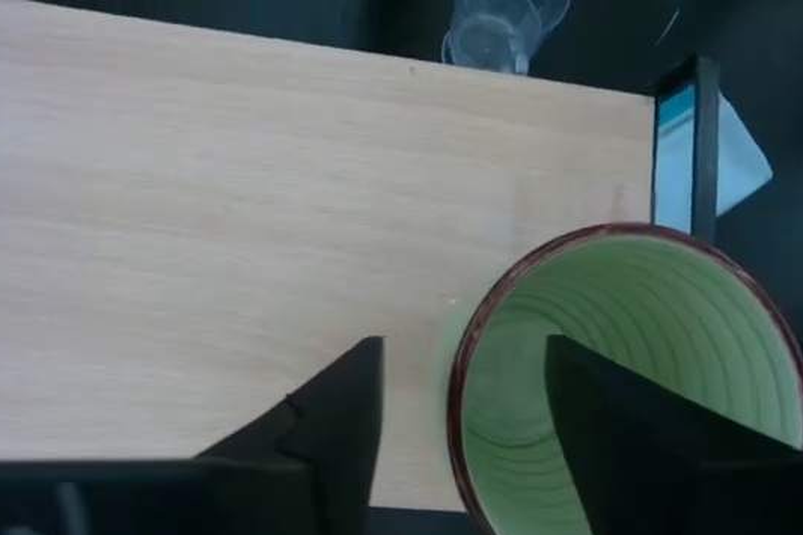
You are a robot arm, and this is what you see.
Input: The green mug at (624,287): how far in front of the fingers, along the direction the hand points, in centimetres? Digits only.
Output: 3.2
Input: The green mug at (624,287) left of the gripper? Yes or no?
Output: No.
